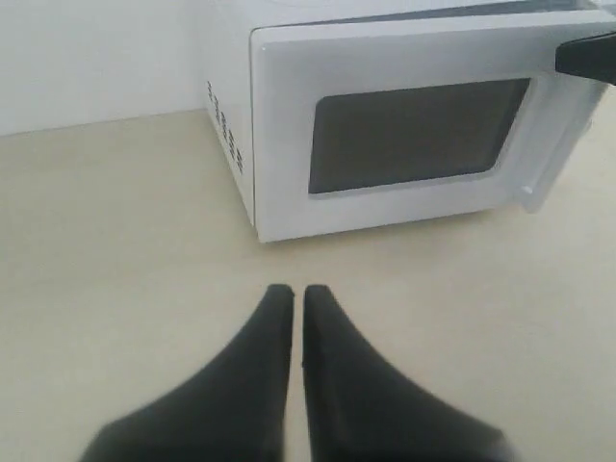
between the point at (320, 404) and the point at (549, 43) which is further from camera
The point at (549, 43).

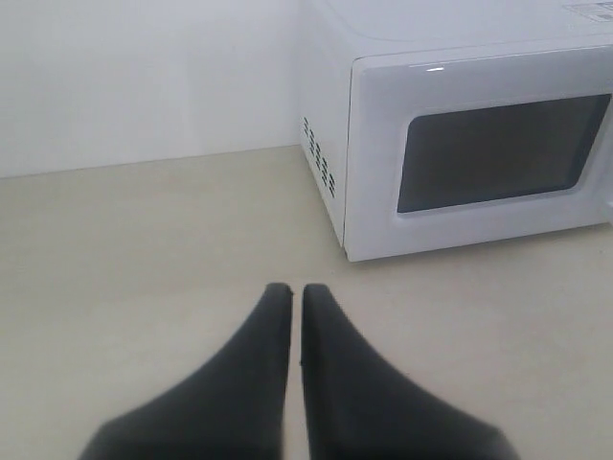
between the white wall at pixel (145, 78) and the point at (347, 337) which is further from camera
The white wall at pixel (145, 78).

